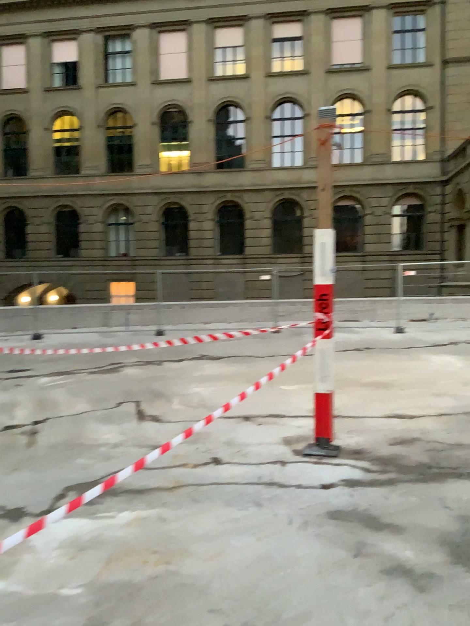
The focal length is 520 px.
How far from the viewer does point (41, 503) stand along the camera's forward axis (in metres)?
3.74

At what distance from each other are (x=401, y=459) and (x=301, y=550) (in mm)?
1758

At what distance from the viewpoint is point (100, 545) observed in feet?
10.3

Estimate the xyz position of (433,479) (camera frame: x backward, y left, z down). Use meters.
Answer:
(-3.94, -1.51, 1.31)

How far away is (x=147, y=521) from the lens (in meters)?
3.42

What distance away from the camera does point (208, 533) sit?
10.5 ft

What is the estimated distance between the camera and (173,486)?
397 centimetres

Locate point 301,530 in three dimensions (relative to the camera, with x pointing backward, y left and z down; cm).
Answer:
(-318, -41, 138)

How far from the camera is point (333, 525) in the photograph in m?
3.23

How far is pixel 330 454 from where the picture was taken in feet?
14.8

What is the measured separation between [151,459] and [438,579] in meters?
2.60

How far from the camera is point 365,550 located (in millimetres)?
2924

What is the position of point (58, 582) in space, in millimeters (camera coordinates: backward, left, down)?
(-2750, 926, 1459)

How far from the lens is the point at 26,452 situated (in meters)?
4.72
